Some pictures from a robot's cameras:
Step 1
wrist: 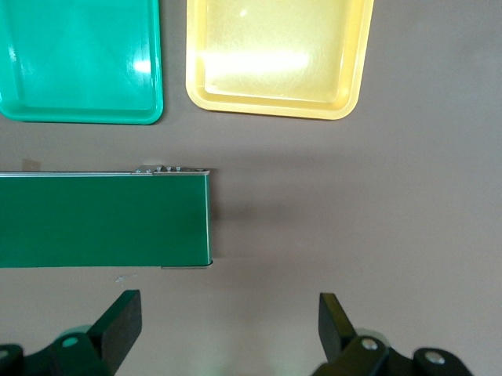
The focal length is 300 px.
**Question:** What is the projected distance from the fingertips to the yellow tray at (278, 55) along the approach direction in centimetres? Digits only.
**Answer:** 33.6

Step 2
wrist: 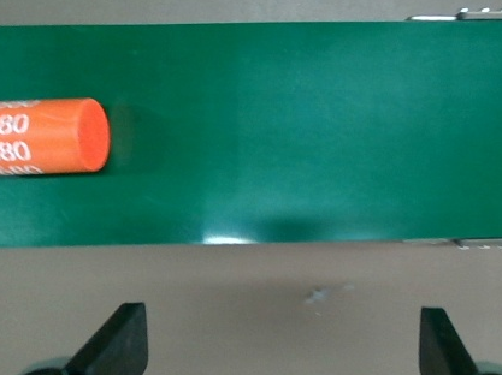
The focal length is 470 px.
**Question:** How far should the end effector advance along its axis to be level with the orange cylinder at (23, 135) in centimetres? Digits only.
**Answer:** 10.8

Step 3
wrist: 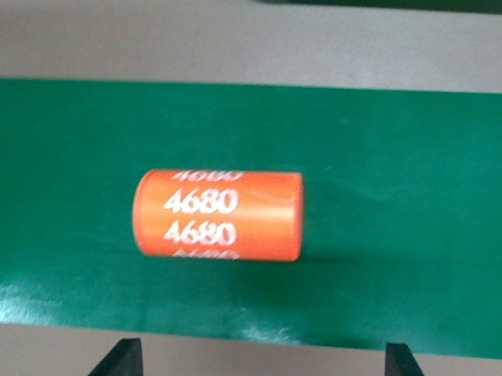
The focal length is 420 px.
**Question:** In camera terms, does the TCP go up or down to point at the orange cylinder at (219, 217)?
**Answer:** up

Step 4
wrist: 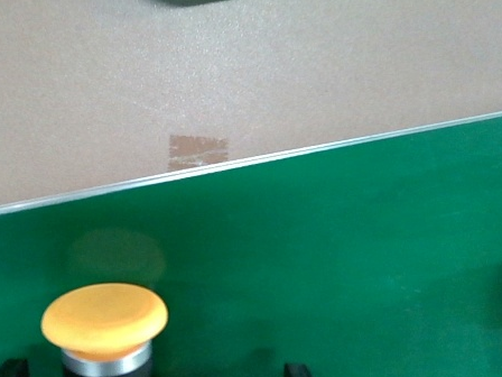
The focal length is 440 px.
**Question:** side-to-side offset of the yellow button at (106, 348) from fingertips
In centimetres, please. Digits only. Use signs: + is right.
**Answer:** -1.4

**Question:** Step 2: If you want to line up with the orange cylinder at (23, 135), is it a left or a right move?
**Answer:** left

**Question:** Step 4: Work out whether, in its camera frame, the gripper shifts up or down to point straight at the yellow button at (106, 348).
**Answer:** up

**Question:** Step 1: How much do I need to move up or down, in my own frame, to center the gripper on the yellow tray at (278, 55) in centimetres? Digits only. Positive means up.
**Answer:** 23.2

